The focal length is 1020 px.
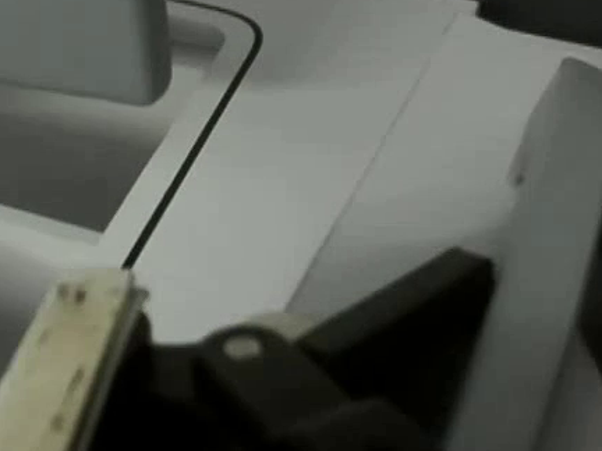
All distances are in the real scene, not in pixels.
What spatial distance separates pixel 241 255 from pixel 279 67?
8.5 centimetres

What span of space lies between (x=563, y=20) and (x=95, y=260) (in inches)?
8.91

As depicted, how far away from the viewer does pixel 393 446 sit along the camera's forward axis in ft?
0.32

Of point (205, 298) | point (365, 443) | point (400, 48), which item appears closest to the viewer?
point (365, 443)

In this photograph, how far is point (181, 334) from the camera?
0.786 ft

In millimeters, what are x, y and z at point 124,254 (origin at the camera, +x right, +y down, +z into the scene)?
(-44, 7, 258)

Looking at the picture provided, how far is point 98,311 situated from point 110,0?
4.75 inches

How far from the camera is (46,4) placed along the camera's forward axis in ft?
0.78

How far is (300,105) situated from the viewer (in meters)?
0.31

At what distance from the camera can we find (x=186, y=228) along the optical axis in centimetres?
26.5

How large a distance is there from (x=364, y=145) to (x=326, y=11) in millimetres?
75

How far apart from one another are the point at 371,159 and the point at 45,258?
9.3 centimetres

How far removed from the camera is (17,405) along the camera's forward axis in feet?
0.37

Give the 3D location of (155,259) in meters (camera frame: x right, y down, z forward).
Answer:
(-0.036, 0.008, 0.256)

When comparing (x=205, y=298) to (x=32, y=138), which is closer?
(x=205, y=298)

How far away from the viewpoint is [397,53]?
33.0 cm

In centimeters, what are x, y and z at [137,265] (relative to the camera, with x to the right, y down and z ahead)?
(-4.0, 1.0, 25.5)

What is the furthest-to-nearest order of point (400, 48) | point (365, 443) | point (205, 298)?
1. point (400, 48)
2. point (205, 298)
3. point (365, 443)

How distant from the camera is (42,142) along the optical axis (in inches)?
14.23

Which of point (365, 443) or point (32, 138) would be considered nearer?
point (365, 443)

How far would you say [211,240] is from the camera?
26.2 cm

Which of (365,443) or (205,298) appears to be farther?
(205,298)

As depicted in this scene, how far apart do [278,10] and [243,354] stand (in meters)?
0.24
